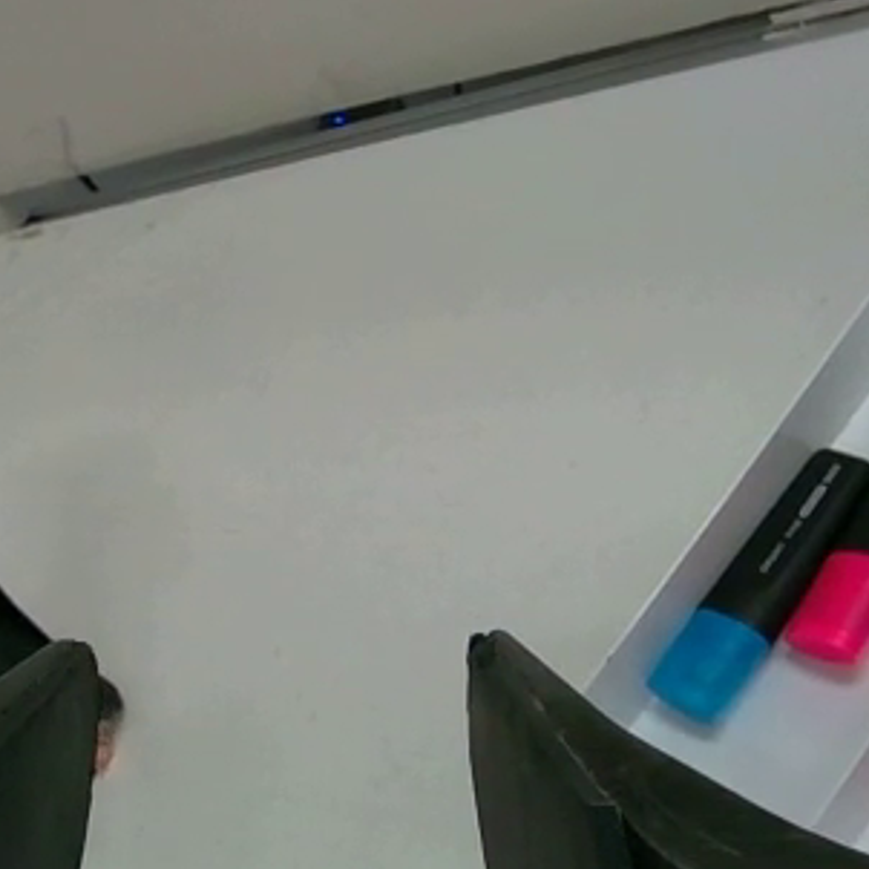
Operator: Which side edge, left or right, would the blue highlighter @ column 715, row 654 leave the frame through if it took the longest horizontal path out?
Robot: Left.
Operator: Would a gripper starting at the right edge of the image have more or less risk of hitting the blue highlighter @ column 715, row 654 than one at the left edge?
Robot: More.
